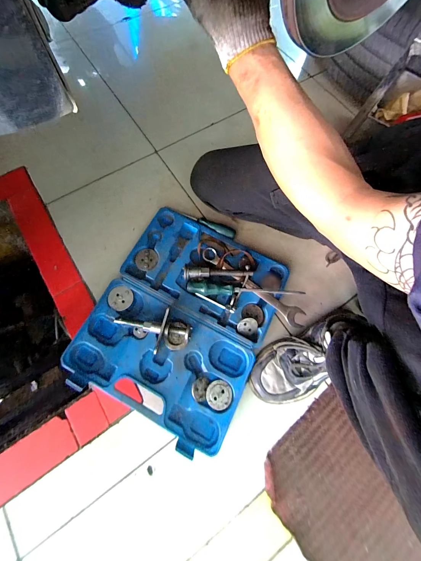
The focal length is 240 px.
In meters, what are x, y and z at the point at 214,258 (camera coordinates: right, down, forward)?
(0.006, -0.057, 0.532)

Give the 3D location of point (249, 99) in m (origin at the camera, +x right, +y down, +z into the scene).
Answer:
(0.047, -0.221, 0.260)

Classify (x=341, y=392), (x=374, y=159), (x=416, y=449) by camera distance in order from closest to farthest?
(x=416, y=449) → (x=341, y=392) → (x=374, y=159)

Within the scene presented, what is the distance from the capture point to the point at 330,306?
561mm

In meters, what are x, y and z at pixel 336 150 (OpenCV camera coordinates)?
(0.136, -0.144, 0.247)

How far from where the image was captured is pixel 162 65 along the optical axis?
0.628m

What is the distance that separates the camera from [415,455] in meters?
0.147

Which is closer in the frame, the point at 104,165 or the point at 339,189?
the point at 339,189

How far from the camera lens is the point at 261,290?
0.516 meters

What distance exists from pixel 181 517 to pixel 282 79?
32.26 inches

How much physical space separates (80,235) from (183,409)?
1.452 feet

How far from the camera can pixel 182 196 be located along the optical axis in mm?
585

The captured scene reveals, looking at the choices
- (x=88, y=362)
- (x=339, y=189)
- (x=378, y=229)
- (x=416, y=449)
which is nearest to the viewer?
(x=416, y=449)

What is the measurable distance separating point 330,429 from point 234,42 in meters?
0.632

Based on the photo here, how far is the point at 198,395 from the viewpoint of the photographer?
48.5 cm

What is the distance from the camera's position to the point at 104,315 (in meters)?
0.503

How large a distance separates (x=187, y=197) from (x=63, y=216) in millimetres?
306

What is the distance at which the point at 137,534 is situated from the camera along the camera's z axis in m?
0.612

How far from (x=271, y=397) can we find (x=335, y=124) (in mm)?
802

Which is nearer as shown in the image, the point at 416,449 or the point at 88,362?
the point at 416,449

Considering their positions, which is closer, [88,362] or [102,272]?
[88,362]

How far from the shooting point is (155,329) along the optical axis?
0.479m

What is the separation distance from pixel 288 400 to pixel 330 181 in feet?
1.352
